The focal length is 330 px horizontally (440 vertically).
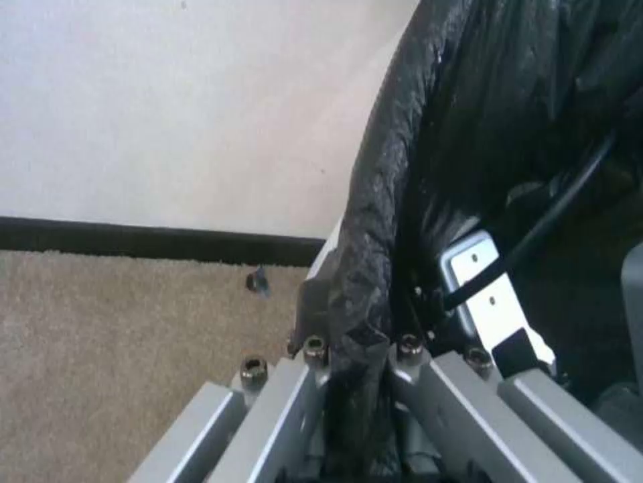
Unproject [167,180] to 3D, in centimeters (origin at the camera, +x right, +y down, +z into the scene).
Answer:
(-23.8, -7.4, 50.6)

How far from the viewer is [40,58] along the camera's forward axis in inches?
15.37

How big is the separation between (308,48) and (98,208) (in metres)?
0.389

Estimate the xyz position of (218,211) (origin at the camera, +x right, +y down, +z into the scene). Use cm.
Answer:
(-17.1, -4.1, 55.0)

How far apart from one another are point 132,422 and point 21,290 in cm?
26.2

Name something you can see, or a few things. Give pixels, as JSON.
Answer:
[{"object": "trash bin", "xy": [328, 255]}, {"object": "trash bag", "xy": [469, 121]}]

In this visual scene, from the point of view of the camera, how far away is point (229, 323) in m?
0.547

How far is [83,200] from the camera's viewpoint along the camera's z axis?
514 mm

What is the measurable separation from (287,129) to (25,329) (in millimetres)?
451

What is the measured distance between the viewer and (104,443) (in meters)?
0.423

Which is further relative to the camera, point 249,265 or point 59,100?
point 249,265

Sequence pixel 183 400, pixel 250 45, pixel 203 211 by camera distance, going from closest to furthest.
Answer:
pixel 250 45 < pixel 183 400 < pixel 203 211

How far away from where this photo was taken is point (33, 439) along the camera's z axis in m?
0.413

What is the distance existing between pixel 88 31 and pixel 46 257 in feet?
1.081

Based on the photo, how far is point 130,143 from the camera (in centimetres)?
46.5

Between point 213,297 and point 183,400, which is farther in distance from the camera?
point 213,297

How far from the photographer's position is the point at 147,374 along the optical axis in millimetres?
479

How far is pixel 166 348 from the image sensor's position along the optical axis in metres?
0.504
